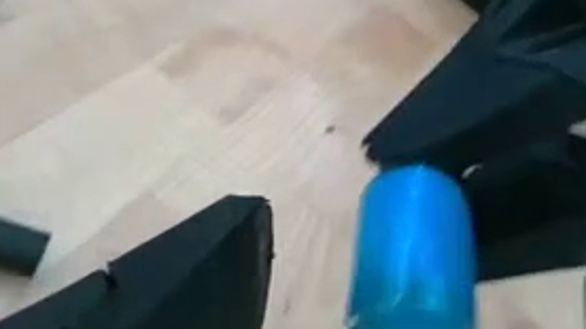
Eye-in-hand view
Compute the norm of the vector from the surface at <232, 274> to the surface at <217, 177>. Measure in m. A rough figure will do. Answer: 0.21 meters
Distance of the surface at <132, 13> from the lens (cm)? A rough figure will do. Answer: 33 centimeters
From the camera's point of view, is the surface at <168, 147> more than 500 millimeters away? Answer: No
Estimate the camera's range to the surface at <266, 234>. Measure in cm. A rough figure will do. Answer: 10 centimeters
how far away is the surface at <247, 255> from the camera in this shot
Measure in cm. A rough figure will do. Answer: 9 centimeters
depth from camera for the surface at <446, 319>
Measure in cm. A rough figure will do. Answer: 9 centimeters
